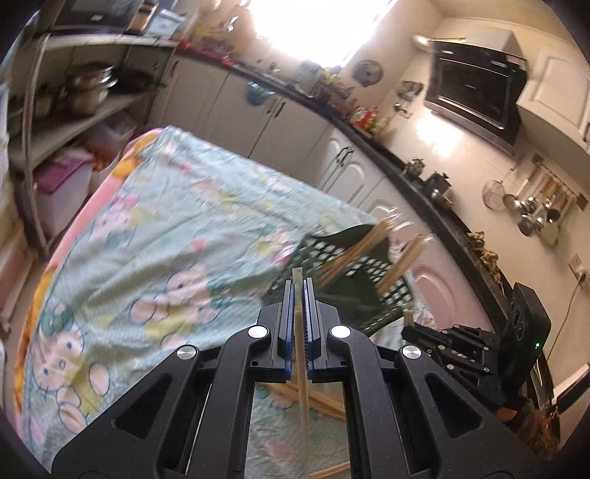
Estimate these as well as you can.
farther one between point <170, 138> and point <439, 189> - point <439, 189>
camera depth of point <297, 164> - 1.734 meters
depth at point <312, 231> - 0.484 meters
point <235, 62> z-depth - 1.288 meters
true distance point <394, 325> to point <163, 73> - 1.734 meters
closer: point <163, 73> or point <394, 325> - point <394, 325>
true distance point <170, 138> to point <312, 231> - 0.395 meters
